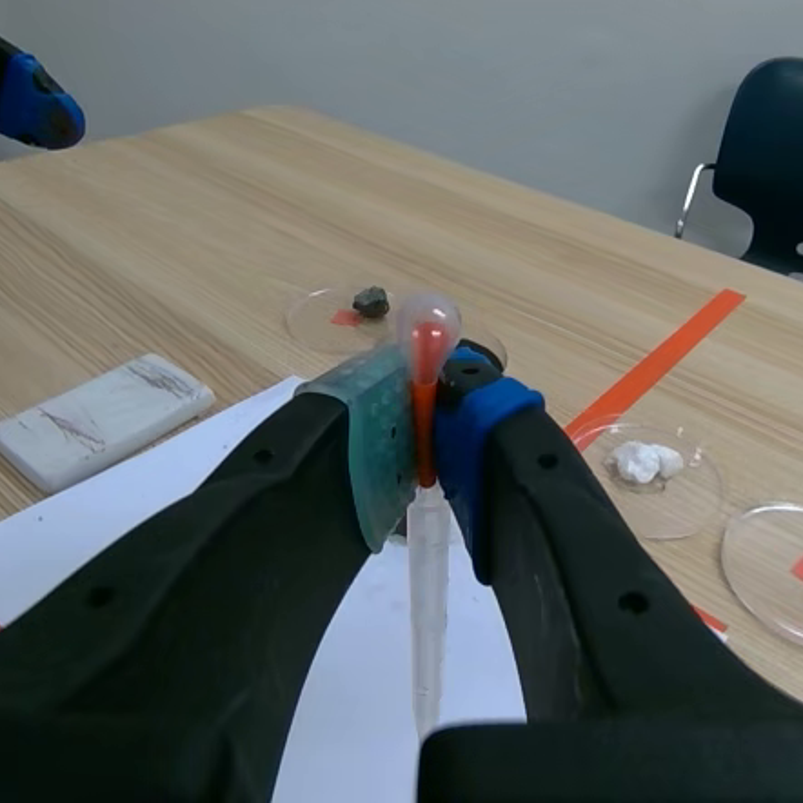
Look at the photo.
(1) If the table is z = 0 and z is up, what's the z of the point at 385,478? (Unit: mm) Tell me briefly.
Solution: Its height is 201 mm.
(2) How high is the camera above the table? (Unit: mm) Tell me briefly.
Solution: It's 281 mm up.
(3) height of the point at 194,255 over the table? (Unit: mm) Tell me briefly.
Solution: It's 0 mm up.
